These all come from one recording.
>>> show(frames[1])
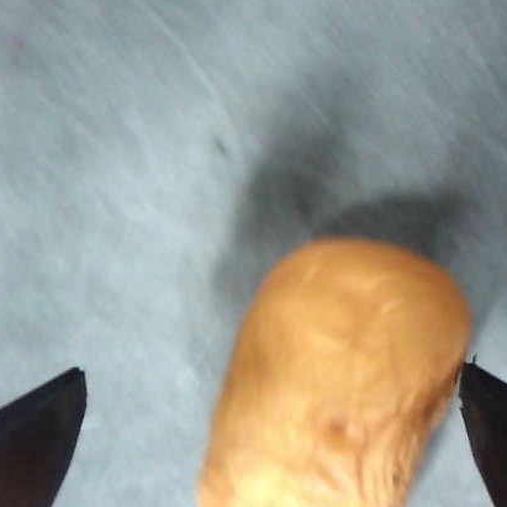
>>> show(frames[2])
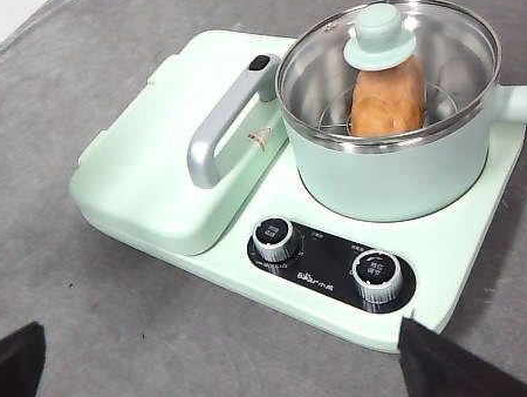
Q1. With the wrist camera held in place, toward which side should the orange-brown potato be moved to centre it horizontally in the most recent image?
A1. left

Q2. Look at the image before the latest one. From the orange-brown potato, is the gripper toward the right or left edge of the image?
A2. left

